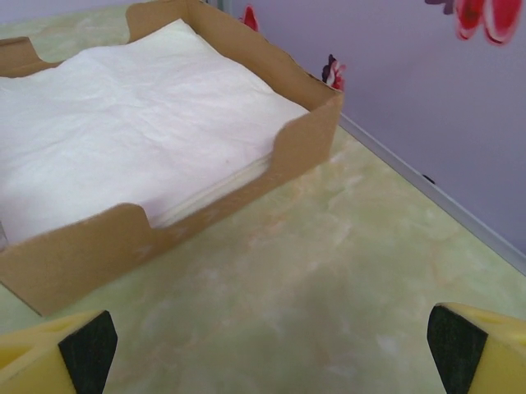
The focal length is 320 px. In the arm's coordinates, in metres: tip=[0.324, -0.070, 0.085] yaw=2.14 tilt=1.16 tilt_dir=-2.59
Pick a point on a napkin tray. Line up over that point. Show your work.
Napkin tray: pixel (304, 139)
Where the gripper would land: (266, 382)
Error right in the picture ≈ 0.025 m
Error up in the picture ≈ 0.129 m
Picture right, in the arm's axes = (cos(yaw), sin(yaw)) = (cos(2.14), sin(2.14)) = (-0.539, 0.842)
Picture up, in the arm's axes = (-sin(yaw), cos(yaw)) = (-0.842, -0.539)
Move = error right × picture right + error up × picture up = 0.025 × (-0.539, 0.842) + 0.129 × (-0.842, -0.539) = (-0.122, -0.048) m
Target = tip + move = (0.324, -0.070) + (-0.122, -0.048) = (0.202, -0.118) m
Distance to move = √((-0.122)² + (-0.048)²) = 0.131 m
Lined up to begin with (within 0.02 m)? 0.131 ≥ 0.02, so no
